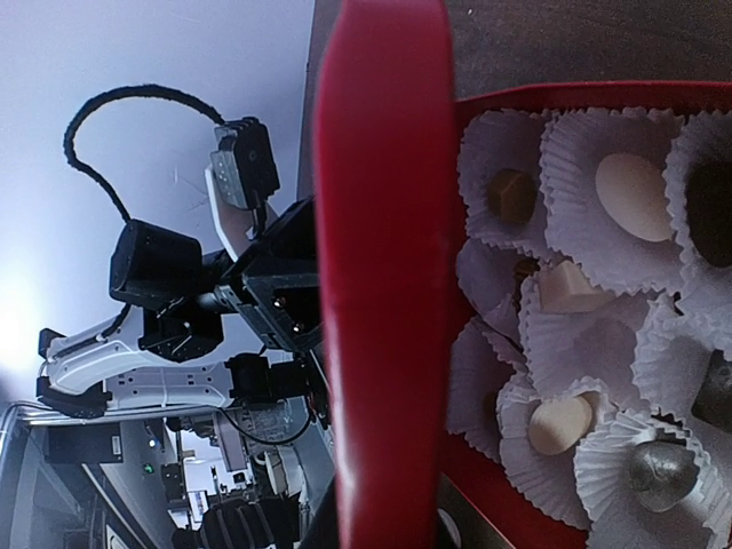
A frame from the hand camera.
How far into the scene is the spot at (144, 190), counting from the camera (mm)? Roughly is fine. Format: JSON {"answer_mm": 578}
Who's farther from the camera here, the spot at (198, 484) or the spot at (617, 341)? Format: JSON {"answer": "spot at (198, 484)"}
Is the spot at (301, 162) more distant from the camera than 1000 mm? Format: JSON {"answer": false}
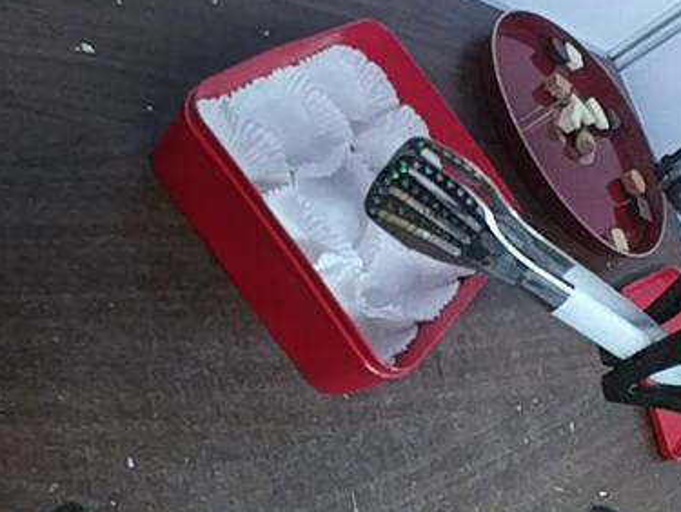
How far into the scene is the spot at (100, 182), counting from the camera (mm)? Roughly is fine. Format: JSON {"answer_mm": 309}
Who's farther from the camera here, the spot at (51, 64) or the spot at (462, 462)? Format: JSON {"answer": "spot at (462, 462)"}
Is the spot at (603, 46) more distant from the camera than 400 mm? Format: JSON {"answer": true}
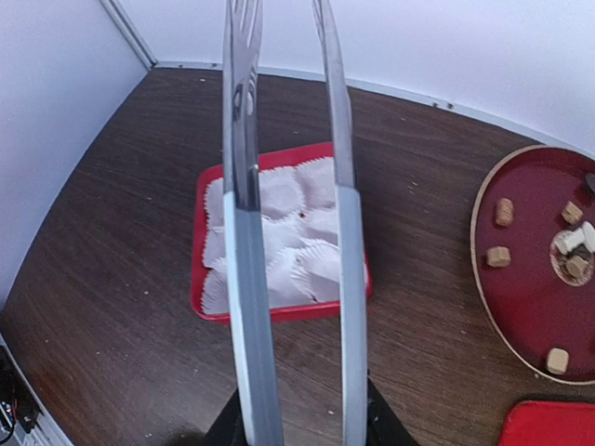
How far into the scene is the spot at (429, 237), counting from the camera (mm)? Roughly is fine. Format: JSON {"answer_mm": 343}
Who's farther from the camera here, the spot at (506, 188) or the spot at (79, 98)? Format: JSON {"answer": "spot at (79, 98)"}
Is the spot at (52, 308) more distant from the camera than 960 mm? Format: JSON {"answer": false}
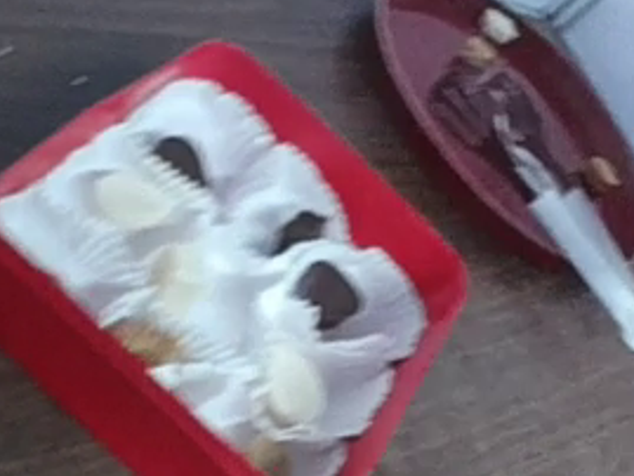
How far into the scene is the spot at (69, 281), counting from the camera (mm)? Roughly is fine. Format: JSON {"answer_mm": 318}
Who's farther from the camera here, the spot at (474, 319) or the spot at (378, 15)? Format: JSON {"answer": "spot at (378, 15)"}
Is the spot at (394, 279) more distant from the camera than 600 mm? Format: JSON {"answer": false}
